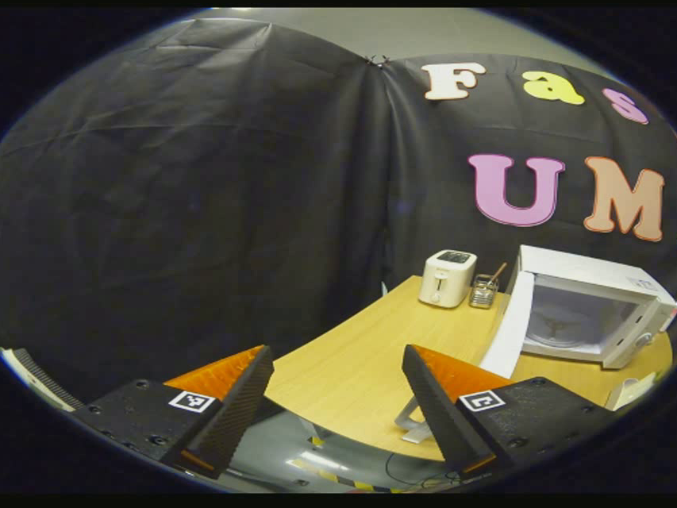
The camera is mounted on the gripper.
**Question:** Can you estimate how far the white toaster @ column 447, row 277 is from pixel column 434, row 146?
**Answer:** approx. 512 millimeters

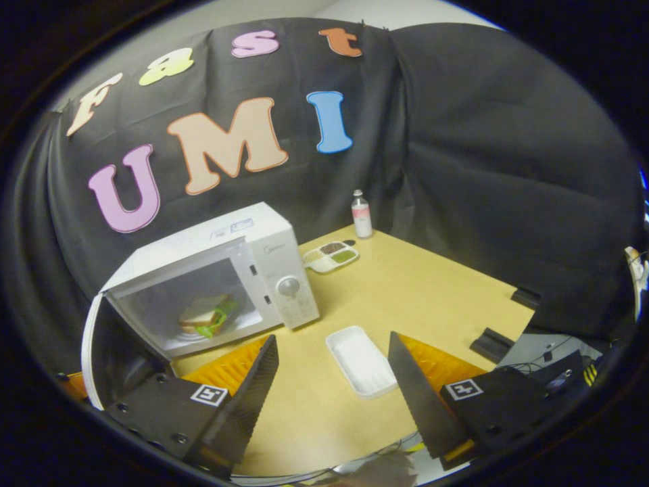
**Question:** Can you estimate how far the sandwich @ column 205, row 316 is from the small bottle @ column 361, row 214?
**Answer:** approx. 591 millimeters

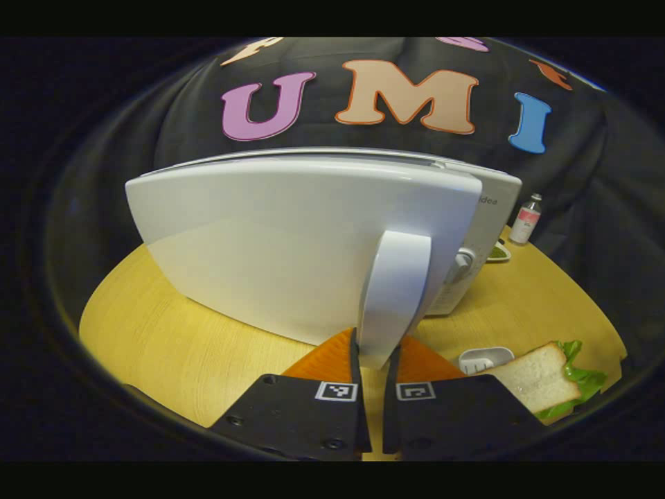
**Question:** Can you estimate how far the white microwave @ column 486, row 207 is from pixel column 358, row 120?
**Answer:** approx. 439 millimeters

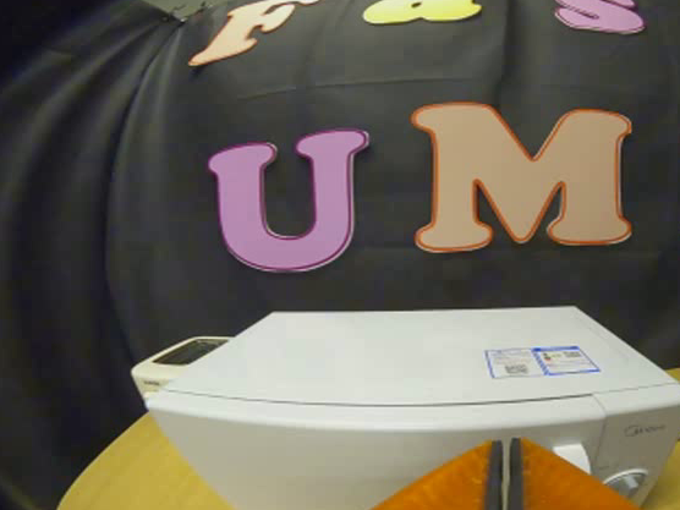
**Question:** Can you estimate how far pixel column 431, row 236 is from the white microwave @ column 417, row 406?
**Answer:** approx. 395 millimeters

